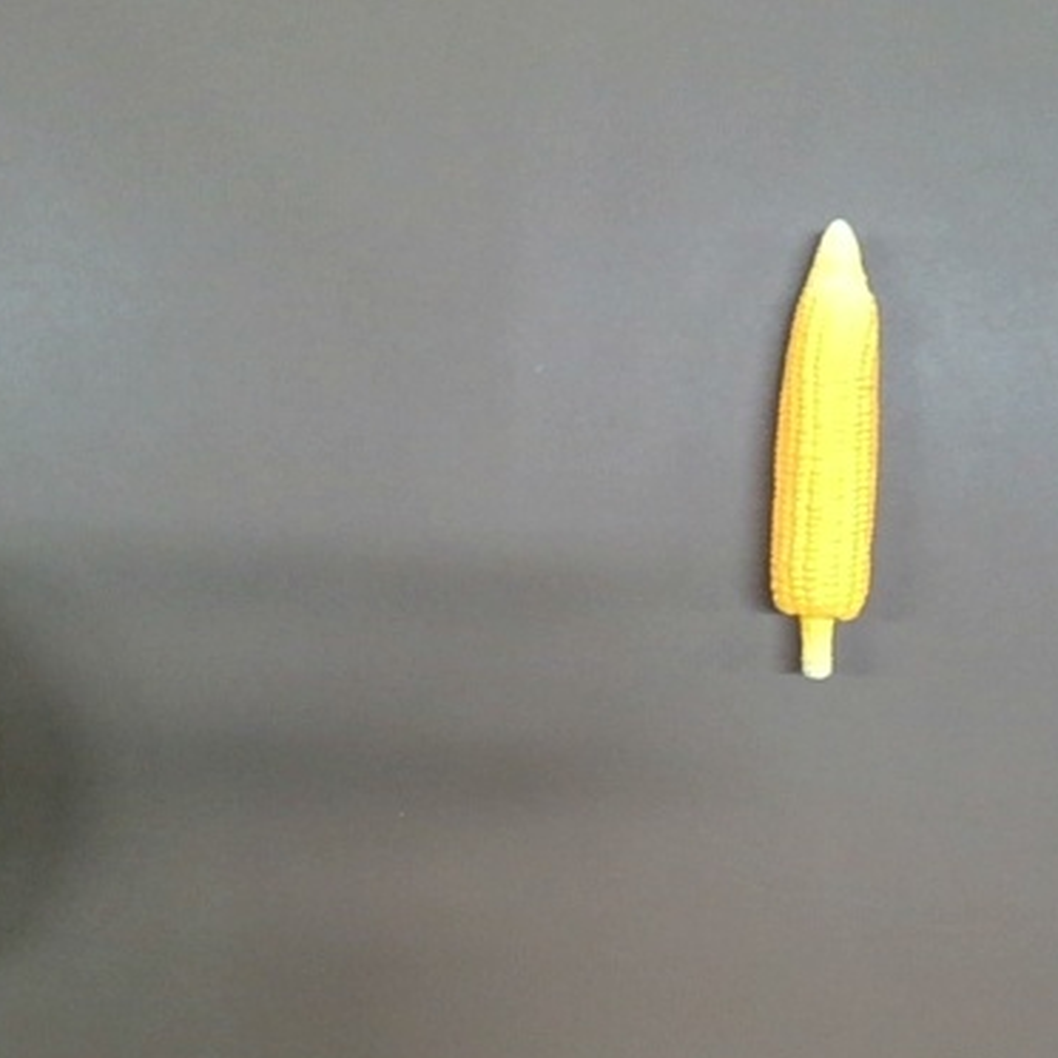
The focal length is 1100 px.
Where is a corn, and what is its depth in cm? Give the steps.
Position in the image: (823, 507)
Opposite edges: (816, 678), (836, 223)
Size in the image = √((836 − 816)² + (678 − 223)²) = 455 px
Actual size ≈ 21.2 cm
Depth = focal length × actual size / size in the image = 1100 × 21.2 / 455 = 51.3 cm
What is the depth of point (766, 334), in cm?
53.0
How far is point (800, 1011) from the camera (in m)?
0.609
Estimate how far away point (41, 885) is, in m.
0.598
